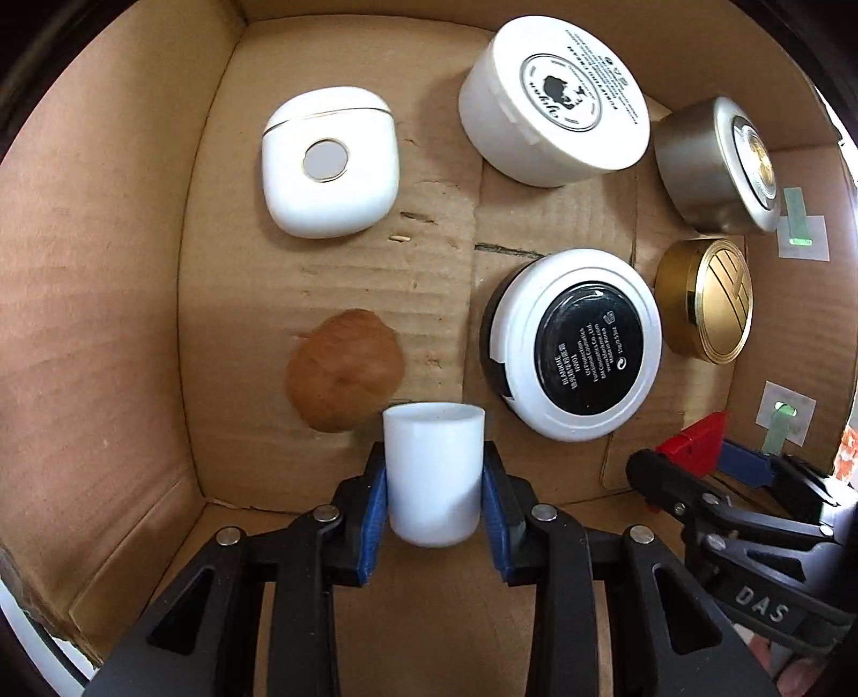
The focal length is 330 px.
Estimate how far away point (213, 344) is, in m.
0.109
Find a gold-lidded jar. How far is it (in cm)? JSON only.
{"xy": [704, 294], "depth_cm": 10.5}
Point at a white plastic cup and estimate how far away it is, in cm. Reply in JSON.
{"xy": [433, 441], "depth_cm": 8.8}
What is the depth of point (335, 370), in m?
0.094
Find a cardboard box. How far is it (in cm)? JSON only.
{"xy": [156, 301], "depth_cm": 8.8}
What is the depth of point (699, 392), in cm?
15.1
